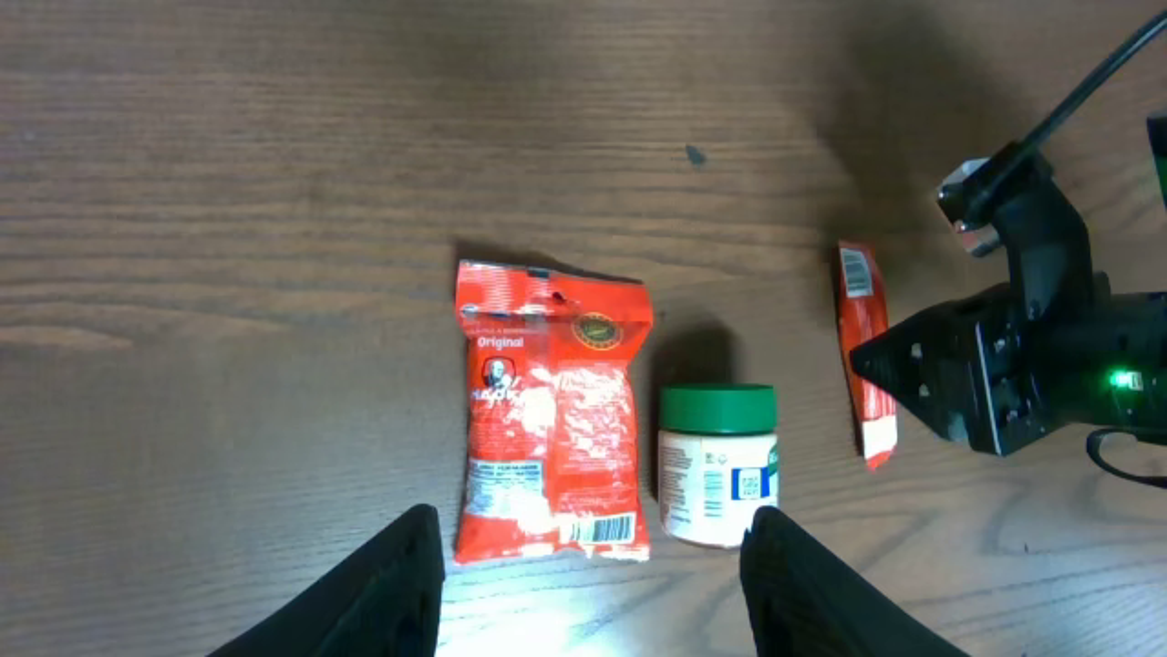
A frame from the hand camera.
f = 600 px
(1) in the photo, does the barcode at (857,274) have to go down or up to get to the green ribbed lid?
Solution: Down.
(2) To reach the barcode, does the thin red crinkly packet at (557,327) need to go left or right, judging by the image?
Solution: Right.
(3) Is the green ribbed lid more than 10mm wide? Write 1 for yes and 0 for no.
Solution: 1
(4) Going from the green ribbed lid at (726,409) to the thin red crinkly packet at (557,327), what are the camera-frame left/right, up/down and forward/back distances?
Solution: 90mm to the left, 43mm up and 14mm forward.
